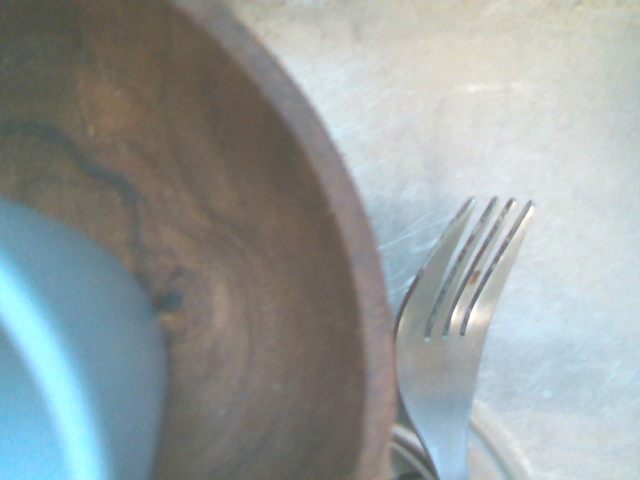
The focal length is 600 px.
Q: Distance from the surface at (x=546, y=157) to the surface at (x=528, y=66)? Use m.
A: 0.028 m
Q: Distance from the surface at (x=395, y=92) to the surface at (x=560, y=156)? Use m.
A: 0.053 m
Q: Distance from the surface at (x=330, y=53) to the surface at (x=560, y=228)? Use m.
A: 0.086 m
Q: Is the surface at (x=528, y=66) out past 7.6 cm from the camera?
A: Yes
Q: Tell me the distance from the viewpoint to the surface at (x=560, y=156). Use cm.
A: 18.2 cm
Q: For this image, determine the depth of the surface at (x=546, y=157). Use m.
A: 0.182 m
